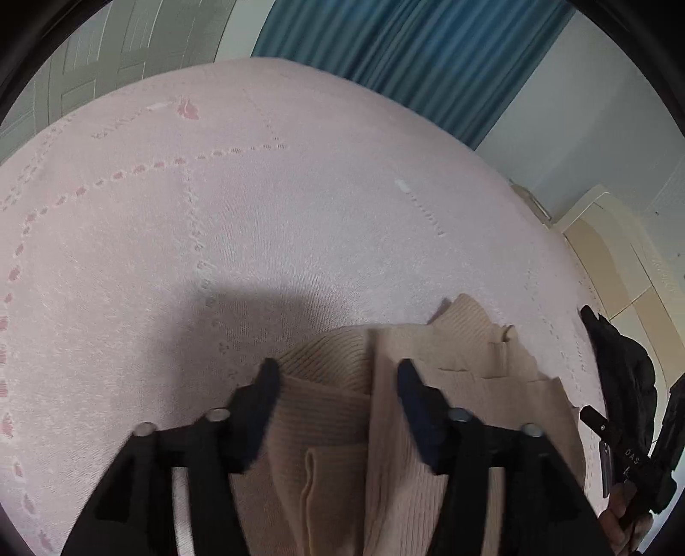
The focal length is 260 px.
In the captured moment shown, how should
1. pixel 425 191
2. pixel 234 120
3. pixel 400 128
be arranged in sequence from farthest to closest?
pixel 400 128
pixel 425 191
pixel 234 120

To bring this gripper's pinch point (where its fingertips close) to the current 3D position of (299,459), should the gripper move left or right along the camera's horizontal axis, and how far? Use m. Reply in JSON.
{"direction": "left", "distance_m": 0.020}

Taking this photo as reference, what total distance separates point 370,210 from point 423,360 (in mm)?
193

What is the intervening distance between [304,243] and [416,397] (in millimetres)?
171

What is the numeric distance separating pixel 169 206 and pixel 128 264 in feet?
0.23

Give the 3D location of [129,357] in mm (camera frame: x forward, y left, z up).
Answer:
(116, 124, -36)

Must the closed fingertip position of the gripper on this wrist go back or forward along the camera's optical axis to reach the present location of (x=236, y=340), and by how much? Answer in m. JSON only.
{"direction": "forward", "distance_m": 0.025}

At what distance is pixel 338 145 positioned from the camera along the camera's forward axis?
38.8 cm

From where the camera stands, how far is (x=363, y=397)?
144 millimetres

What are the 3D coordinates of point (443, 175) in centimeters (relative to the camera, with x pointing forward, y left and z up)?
(55.0, -25.1, 29.3)

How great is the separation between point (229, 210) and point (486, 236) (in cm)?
45.1

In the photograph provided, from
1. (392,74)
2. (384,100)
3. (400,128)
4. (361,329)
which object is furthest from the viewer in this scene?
(392,74)

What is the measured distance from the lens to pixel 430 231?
0.34 m

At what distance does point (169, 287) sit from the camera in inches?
5.97

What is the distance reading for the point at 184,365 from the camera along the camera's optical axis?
0.13 m

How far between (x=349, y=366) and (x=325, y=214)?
0.535ft

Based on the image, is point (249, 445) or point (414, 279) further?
point (414, 279)

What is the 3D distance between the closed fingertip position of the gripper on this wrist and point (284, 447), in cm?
5.2

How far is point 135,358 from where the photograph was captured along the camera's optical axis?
11.8 cm

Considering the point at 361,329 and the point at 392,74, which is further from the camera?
the point at 392,74

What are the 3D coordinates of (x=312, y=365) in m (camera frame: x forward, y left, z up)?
(0.156, 0.016, -0.041)

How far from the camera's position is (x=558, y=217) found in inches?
57.76

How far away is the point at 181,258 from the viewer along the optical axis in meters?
0.17

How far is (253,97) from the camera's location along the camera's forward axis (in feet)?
1.33

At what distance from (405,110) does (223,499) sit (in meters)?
1.41

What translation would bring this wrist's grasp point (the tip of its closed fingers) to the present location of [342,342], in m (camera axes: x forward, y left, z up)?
(0.039, -0.002, 0.005)
